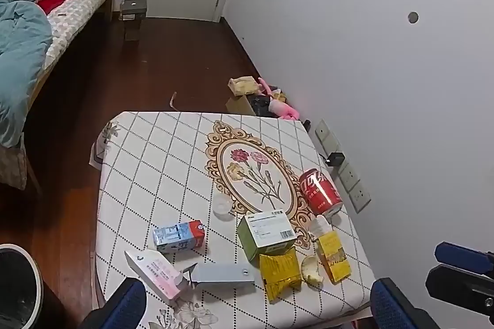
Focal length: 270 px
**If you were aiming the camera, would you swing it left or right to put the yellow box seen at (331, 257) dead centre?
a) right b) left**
a)

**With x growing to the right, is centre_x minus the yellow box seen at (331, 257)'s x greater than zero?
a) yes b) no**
b)

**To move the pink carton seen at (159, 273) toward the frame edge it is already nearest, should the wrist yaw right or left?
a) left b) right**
b)

